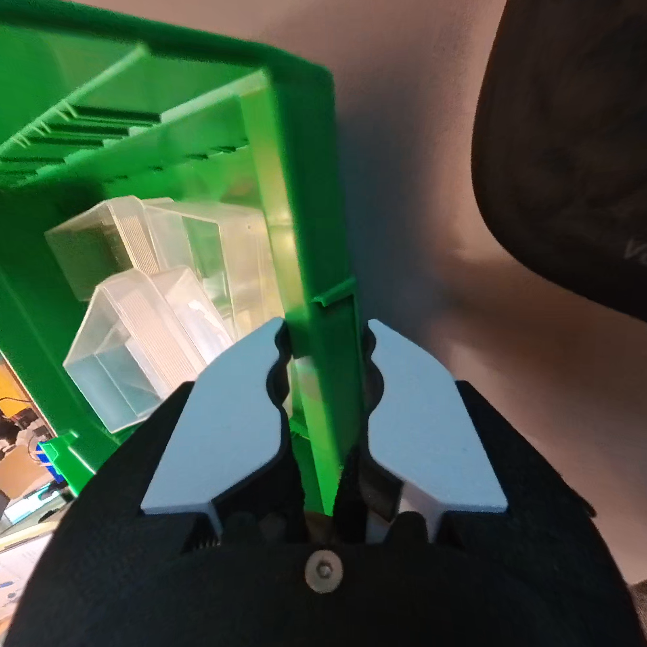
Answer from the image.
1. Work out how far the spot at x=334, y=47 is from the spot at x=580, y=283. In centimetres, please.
approximately 11.3 centimeters
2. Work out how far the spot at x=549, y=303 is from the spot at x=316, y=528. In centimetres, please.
approximately 12.5 centimeters
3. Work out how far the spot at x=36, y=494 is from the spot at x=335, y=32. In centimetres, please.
approximately 596.6 centimeters
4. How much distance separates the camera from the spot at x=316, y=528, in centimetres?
approximately 13.1 centimeters
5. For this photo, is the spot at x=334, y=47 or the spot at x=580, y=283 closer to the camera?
the spot at x=580, y=283
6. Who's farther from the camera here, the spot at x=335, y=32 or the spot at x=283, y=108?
the spot at x=335, y=32
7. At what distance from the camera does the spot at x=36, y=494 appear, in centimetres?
approximately 410.5 centimeters
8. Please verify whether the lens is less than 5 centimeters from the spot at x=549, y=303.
nope
